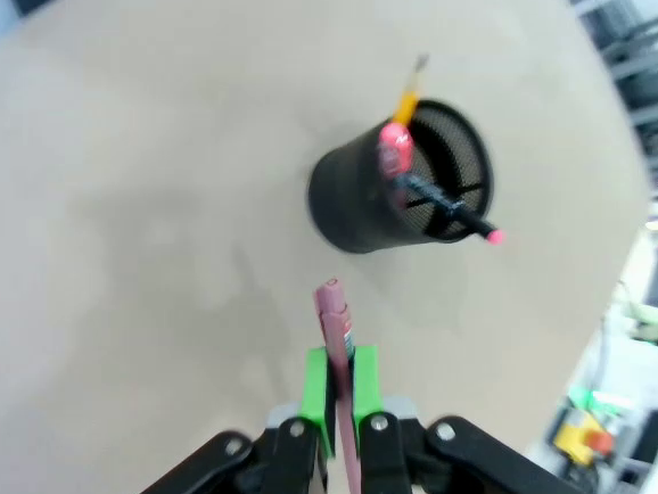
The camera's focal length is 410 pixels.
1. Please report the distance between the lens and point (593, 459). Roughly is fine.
Looks like 62 cm.
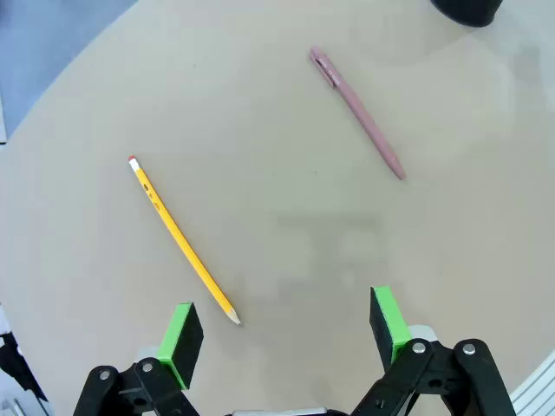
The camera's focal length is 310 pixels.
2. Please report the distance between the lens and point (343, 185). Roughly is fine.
Looks like 25 cm.
